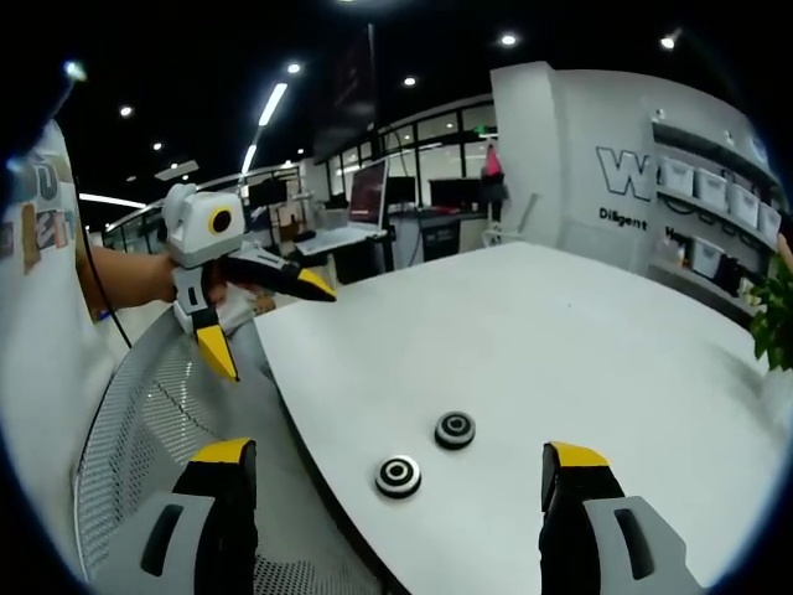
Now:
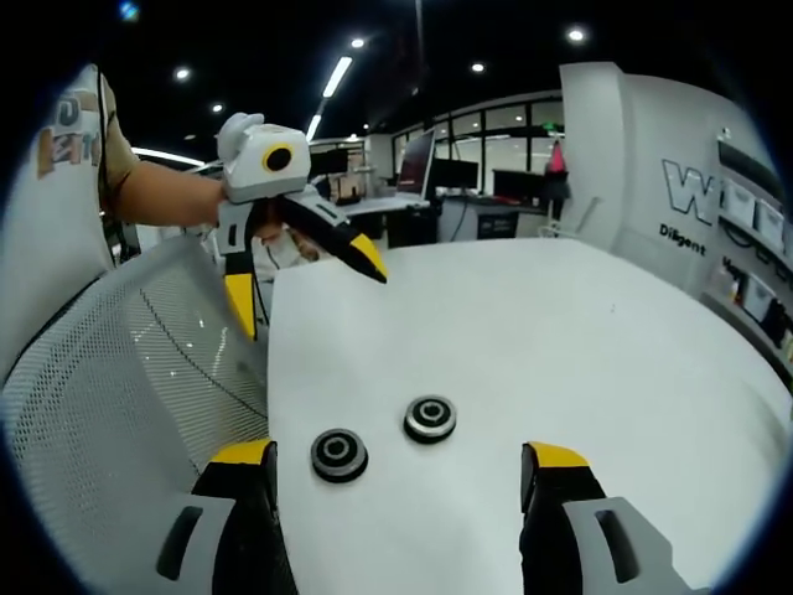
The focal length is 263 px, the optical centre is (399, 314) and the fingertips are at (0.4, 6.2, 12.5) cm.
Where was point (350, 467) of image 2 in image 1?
[409, 484]
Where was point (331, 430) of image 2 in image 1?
[388, 457]
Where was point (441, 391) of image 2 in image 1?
[453, 406]
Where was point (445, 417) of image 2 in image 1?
[467, 427]
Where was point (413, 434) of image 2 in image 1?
[444, 444]
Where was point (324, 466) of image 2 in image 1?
[388, 487]
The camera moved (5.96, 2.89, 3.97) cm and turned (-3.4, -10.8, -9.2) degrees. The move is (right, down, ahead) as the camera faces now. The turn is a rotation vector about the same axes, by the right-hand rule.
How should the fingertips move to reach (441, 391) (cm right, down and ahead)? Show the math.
Same point in image 1: (453, 406)
Lens distortion: small
Without the rotation = (453, 406) rotated by (3.4, 10.8, 9.2) degrees = (490, 405)
Shift in x = 490 − 441 = 49 px
Pixels from centre = 490 − 399 = 91 px
Depth = (focal length × move right − pixels from centre × move ahead) ÷ shift = (263 × 5.96 − 91 × 3.97) ÷ 49 = (1567.48 − 361.27) ÷ 49 = 1206.21 ÷ 49 = 24.6 cm
Right of the camera ≈ 4.1 cm
Down from the camera ≈ 7.5 cm
Offset = (right, down, depth) − fingertips = (4.1, 7.5, 24.6) − (0.4, 6.2, 12.5) = (3.7, 1.3, 12.1) cm
Would the fingertips close on that exact spot? no
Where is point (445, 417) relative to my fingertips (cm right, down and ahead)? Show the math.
Same point in image 1: (467, 427)
Lens distortion: small
Without the rotation = (467, 427) rotated by (3.4, 10.8, 9.2) degrees = (501, 429)
Shift in x = 501 − 445 = 56 px
Pixels from centre = 501 − 399 = 102 px
Depth = (focal length × move right − pixels from centre × move ahead) ÷ shift = (263 × 5.96 − 102 × 3.97) ÷ 56 = (1567.48 − 404.94) ÷ 56 = 1162.54 ÷ 56 = 20.8 cm
Right of the camera ≈ 3.8 cm
Down from the camera ≈ 8.7 cm
Offset = (right, down, depth) − fingertips = (3.8, 8.7, 20.8) − (0.4, 6.2, 12.5) = (3.4, 2.5, 8.3) cm
Would the fingertips close on that exact spot? no
